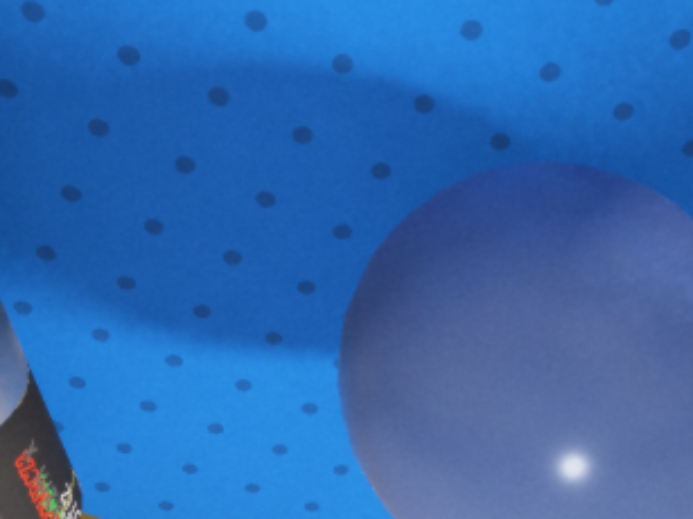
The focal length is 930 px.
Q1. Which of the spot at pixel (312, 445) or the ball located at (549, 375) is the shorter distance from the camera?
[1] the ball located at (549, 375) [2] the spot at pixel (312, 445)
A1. [1]

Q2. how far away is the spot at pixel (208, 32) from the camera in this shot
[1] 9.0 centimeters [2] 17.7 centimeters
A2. [1]

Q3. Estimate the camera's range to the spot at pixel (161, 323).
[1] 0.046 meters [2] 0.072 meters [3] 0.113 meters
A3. [3]

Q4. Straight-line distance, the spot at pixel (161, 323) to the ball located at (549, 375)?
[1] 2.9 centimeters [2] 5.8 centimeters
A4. [2]

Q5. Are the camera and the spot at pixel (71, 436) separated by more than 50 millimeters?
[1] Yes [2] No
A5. [1]

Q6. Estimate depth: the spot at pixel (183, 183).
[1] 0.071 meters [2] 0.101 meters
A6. [2]

